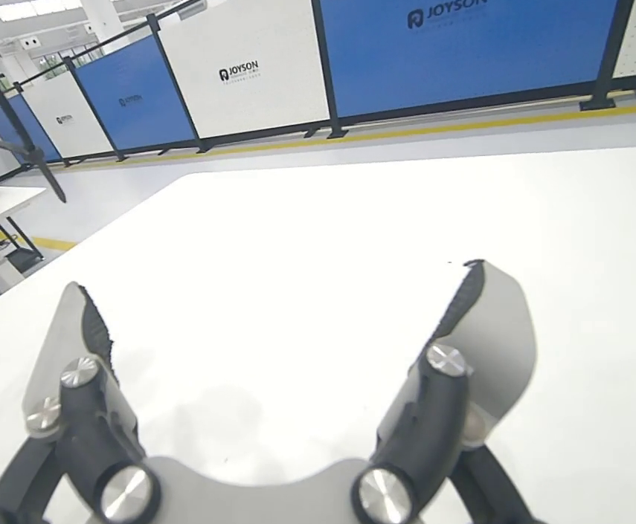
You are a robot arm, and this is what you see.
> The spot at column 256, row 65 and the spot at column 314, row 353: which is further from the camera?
spot at column 256, row 65
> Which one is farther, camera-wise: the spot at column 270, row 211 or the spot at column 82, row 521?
spot at column 270, row 211
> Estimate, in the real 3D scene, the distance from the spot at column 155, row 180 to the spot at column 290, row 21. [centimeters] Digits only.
151.9
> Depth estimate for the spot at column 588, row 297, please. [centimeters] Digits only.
26.2
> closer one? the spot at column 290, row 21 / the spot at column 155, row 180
spot at column 290, row 21
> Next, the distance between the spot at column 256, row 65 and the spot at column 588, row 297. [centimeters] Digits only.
273.2
